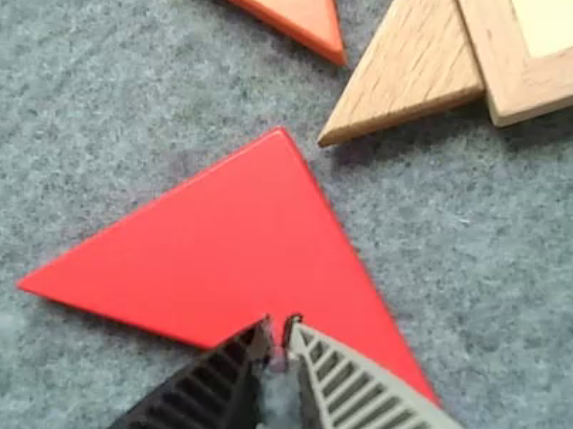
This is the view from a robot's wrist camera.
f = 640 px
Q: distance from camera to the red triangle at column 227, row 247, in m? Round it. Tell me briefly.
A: The red triangle at column 227, row 247 has a depth from the camera of 0.13 metres.
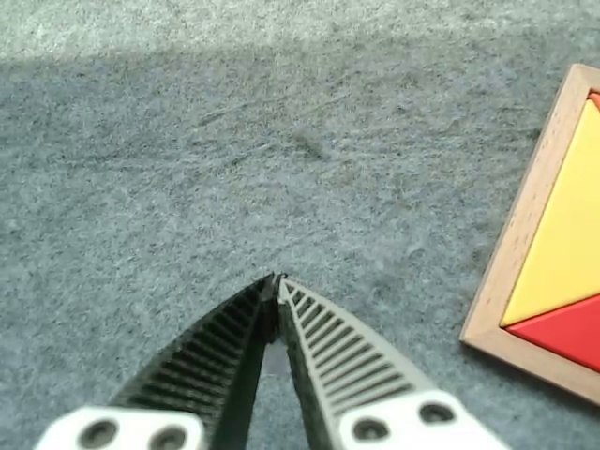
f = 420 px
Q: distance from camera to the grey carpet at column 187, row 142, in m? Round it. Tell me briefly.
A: The grey carpet at column 187, row 142 has a depth from the camera of 0.20 metres.
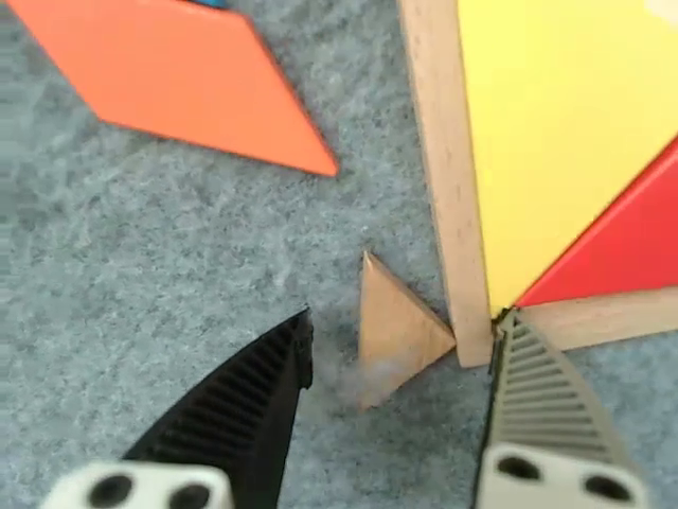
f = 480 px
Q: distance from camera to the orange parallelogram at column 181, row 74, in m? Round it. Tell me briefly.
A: The orange parallelogram at column 181, row 74 has a depth from the camera of 0.09 metres.
